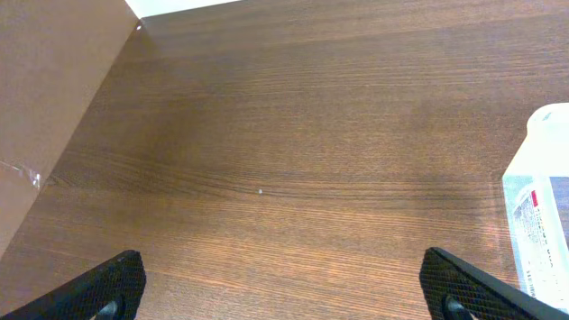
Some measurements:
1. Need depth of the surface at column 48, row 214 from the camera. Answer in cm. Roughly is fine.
47 centimeters
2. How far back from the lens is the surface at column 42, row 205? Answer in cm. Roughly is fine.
48 centimeters
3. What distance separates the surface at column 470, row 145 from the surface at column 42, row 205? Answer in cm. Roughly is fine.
63 centimeters
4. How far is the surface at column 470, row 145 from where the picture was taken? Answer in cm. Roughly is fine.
32 centimeters
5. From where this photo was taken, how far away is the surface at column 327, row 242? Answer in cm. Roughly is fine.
32 centimeters
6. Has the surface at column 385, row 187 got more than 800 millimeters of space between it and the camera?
no
